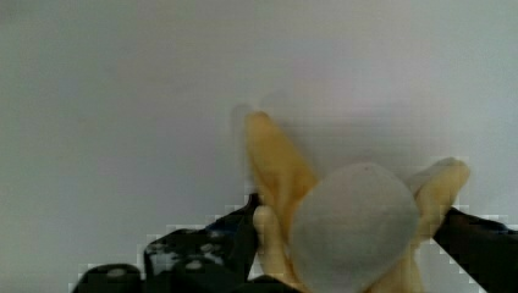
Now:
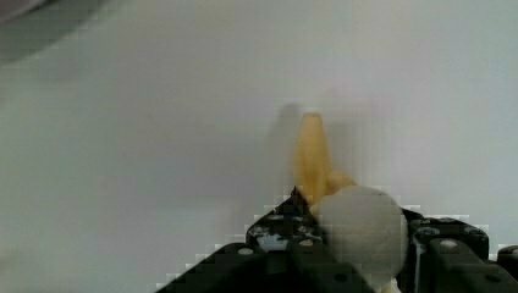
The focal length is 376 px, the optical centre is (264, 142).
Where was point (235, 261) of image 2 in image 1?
on the gripper
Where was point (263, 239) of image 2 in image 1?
on the gripper
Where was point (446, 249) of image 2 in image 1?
on the gripper
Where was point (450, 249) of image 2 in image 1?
on the gripper
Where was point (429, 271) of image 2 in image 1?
on the gripper
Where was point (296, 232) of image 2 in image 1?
on the gripper
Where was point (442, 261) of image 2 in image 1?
on the gripper
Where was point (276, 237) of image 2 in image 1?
on the gripper
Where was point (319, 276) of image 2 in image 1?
on the gripper
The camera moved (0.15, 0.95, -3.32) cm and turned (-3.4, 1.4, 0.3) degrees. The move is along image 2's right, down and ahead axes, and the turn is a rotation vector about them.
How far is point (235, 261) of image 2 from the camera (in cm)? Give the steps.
In image 1: it moves with the camera, so can't triangulate
Estimated depth ≈ 10.1 cm
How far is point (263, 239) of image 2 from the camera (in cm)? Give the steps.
In image 1: it moves with the camera, so can't triangulate
Estimated depth ≈ 12.3 cm
